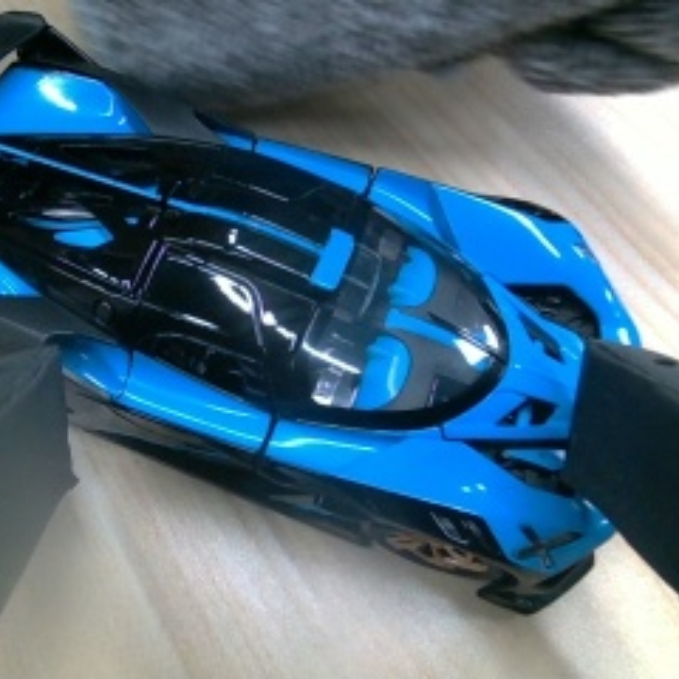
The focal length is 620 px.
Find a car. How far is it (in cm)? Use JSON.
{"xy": [318, 318], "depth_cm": 9.6}
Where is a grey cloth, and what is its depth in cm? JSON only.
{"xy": [227, 52], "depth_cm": 12.1}
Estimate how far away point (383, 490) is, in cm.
8.9
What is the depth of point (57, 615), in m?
0.102
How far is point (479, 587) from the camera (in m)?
0.106
